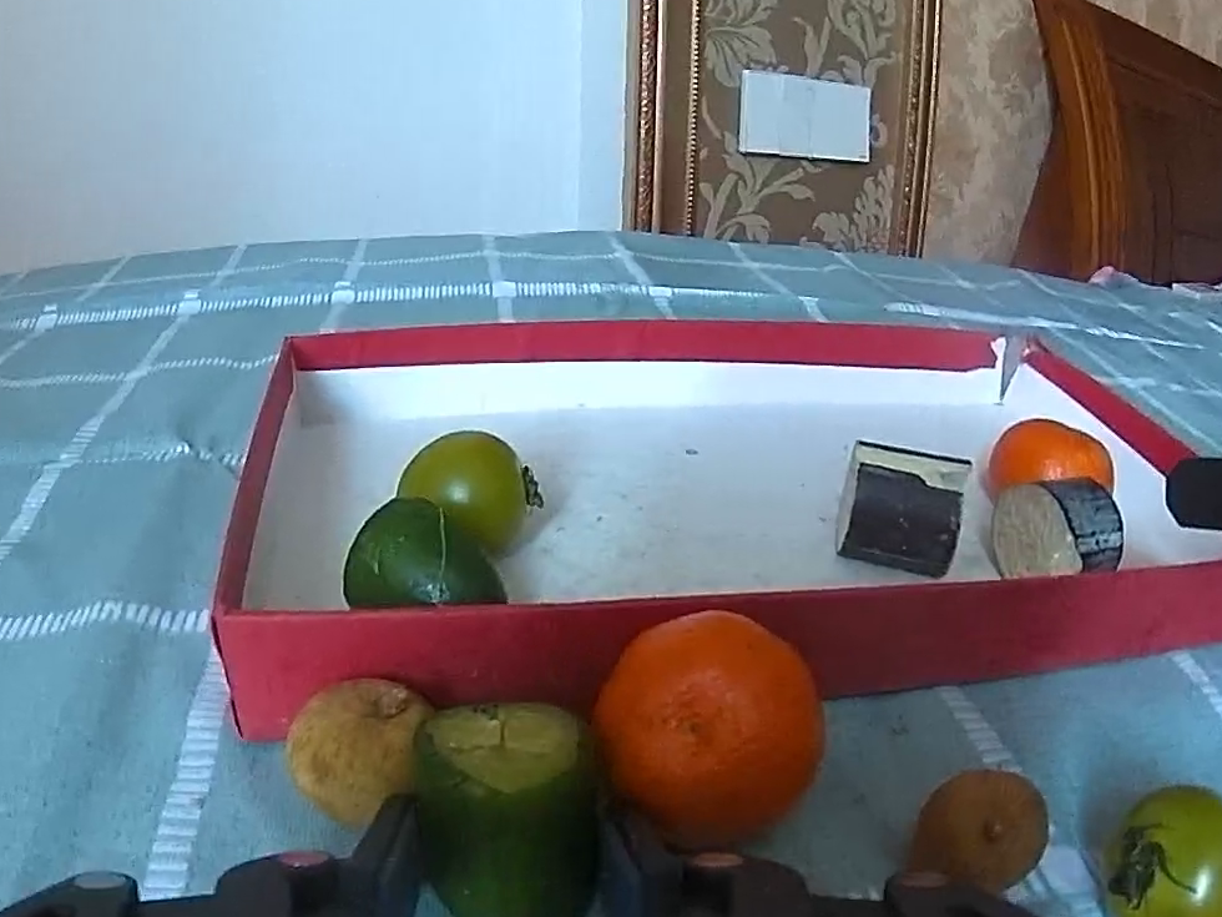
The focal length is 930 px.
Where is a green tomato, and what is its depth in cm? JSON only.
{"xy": [1185, 863], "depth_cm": 13.0}
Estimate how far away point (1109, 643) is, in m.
0.21
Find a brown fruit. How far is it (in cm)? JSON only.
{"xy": [981, 830], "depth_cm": 14.9}
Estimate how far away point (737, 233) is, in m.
0.90
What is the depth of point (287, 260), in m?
0.59
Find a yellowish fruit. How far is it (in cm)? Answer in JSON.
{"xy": [357, 749], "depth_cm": 16.4}
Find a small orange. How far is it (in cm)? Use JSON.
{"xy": [1049, 456], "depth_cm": 26.6}
